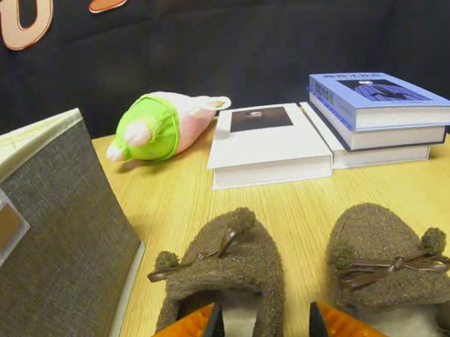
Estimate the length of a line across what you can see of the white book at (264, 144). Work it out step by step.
Actual size ≈ 16.3 cm
Endpoints: (210, 151), (321, 138)
Apparent size = √((321 − 210)² + (151 − 138)²) = 112 px
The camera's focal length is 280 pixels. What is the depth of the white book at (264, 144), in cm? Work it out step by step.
Depth = focal length × actual size ÷ apparent size = 280 × 16.3 ÷ 112 = 40.8 cm
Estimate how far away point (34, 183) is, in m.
0.120
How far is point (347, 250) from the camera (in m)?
0.164
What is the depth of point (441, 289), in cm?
11.7
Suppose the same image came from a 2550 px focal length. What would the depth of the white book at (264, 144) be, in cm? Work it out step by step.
Depth = focal length × actual size ÷ apparent size = 2550 × 16.3 ÷ 112 = 371.1 cm
